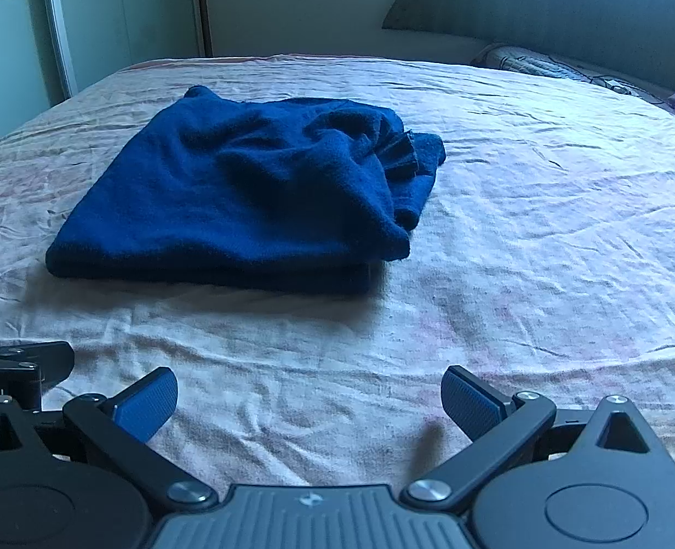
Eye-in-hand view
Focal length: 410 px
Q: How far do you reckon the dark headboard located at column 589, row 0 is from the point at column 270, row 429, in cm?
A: Just about 164.6cm.
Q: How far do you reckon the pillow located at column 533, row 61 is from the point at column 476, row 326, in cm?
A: Just about 104.2cm.
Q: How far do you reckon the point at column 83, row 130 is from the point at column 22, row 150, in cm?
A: Just about 9.2cm.
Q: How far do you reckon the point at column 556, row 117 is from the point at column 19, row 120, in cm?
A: Just about 113.0cm.
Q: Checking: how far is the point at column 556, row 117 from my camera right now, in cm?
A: That's 44.7cm.
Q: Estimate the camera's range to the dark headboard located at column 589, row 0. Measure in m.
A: Looks like 1.005m.
